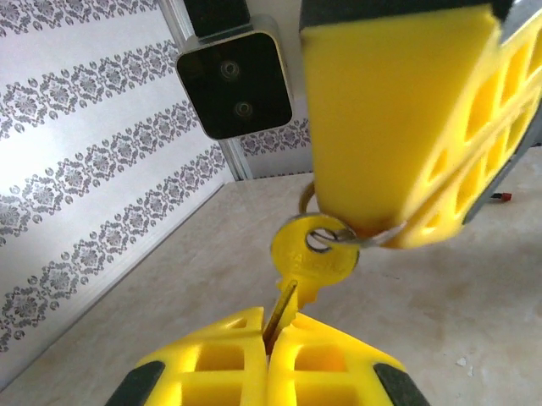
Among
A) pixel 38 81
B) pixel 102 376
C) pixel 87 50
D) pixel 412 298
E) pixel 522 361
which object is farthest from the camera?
pixel 87 50

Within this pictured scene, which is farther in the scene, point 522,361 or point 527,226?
point 527,226

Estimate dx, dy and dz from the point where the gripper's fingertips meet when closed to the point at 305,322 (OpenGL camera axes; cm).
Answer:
(0.9, 0.5, 1.2)

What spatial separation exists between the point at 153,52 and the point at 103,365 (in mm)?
635

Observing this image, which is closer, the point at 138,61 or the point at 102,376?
the point at 102,376

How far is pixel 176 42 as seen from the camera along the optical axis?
0.795 m

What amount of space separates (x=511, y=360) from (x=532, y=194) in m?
0.267

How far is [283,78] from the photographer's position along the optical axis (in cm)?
13.8

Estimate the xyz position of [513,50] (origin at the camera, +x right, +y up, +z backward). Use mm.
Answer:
(39, 24, -51)

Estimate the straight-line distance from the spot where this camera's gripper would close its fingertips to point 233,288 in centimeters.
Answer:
41.0

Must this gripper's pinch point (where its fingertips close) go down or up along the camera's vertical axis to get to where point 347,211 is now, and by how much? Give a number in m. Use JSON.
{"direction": "up", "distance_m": 0.033}

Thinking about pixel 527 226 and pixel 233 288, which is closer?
pixel 527 226

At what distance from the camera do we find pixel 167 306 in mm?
508

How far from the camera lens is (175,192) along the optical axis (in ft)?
2.540

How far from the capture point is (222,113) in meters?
0.149

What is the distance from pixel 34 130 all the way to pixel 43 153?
0.125 feet

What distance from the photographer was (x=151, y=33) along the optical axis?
28.98 inches

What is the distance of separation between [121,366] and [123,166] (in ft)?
1.275

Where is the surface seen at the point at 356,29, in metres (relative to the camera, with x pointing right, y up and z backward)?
(0.015, 0.029, -0.054)

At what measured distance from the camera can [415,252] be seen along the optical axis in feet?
1.385

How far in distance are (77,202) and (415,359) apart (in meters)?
0.573

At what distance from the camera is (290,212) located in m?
0.635

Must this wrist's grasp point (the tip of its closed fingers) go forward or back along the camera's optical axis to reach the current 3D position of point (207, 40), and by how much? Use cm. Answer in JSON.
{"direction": "forward", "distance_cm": 3.8}

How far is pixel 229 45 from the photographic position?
12.9 centimetres

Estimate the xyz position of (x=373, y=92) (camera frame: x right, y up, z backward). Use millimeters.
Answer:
(18, 18, -54)

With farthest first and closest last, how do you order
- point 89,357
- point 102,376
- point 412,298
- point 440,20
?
point 89,357
point 102,376
point 412,298
point 440,20

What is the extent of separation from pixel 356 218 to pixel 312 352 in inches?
1.28
